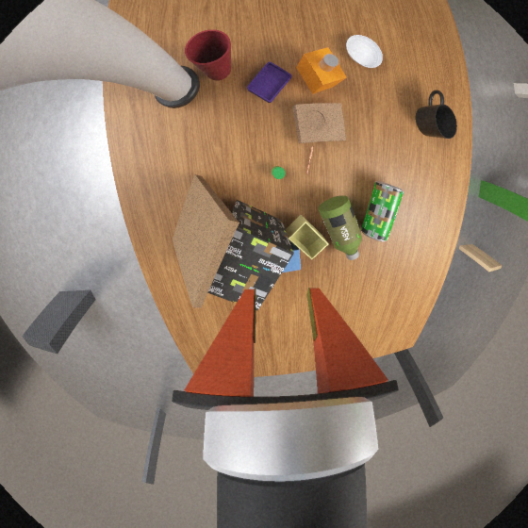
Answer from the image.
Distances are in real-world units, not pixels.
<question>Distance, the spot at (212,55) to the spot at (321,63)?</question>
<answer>7.5in</answer>
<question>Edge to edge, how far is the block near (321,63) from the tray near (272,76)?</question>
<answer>0.8in</answer>
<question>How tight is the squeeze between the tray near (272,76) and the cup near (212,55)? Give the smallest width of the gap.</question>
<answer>1.8in</answer>
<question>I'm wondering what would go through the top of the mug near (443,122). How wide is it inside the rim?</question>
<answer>3.0in</answer>
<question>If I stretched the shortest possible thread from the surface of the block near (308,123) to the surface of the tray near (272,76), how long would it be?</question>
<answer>1.5in</answer>
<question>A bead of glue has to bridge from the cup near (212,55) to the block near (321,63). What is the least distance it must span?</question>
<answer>4.6in</answer>
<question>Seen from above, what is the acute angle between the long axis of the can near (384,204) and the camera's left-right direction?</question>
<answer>81 deg</answer>
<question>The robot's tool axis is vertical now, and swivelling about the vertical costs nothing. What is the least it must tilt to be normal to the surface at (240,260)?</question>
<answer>0 deg</answer>
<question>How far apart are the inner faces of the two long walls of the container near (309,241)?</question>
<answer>1.7in</answer>
